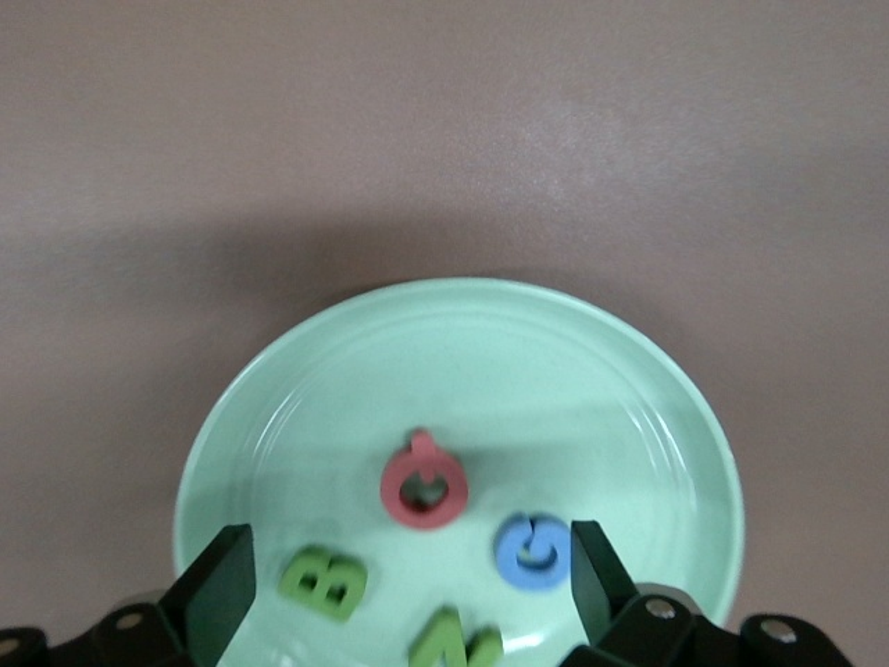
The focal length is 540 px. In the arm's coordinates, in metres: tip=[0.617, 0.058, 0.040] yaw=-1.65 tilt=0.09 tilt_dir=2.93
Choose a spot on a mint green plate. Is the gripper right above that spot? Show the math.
Mint green plate: pixel (570, 420)
Where the gripper would land: (418, 479)
Error right in the image ≈ 0.057 m
Error up in the image ≈ 0.020 m
Image right, in the arm's axes = (cos(yaw), sin(yaw)) = (cos(-1.65), sin(-1.65)) = (-0.079, -0.997)
Image up, in the arm's axes = (-sin(yaw), cos(yaw)) = (0.997, -0.079)
Move = error right · image right + error up · image up = 0.057 · (-0.079, -0.997) + 0.020 · (0.997, -0.079) = (0.015, -0.058) m
Target = tip + move = (0.617, 0.058) + (0.015, -0.058) = (0.632, 0.000) m
Distance to move = √(0.015² + (-0.058)²) = 0.060 m
Lined up (within 0.02 m)? 0.060 ≥ 0.02, so no
